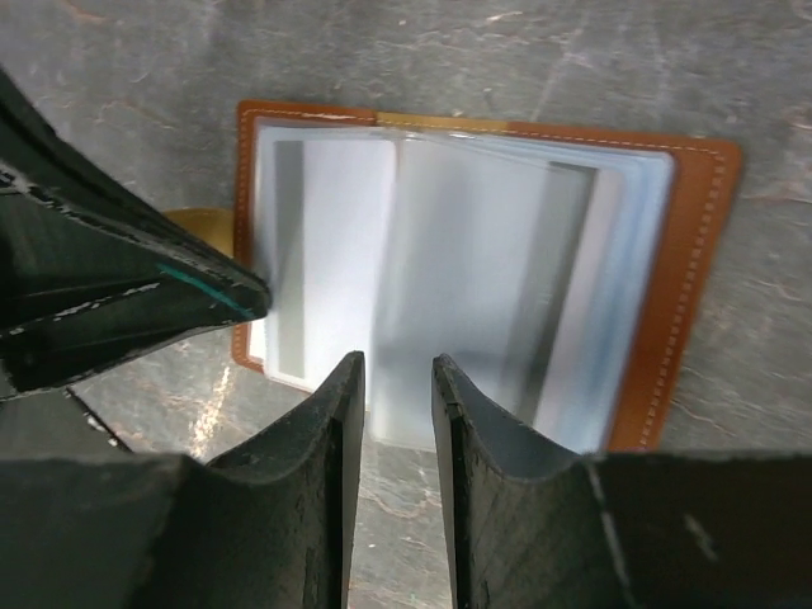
The separation between the fingertips and the leather cover at (708, 164) measures 9.7 centimeters.
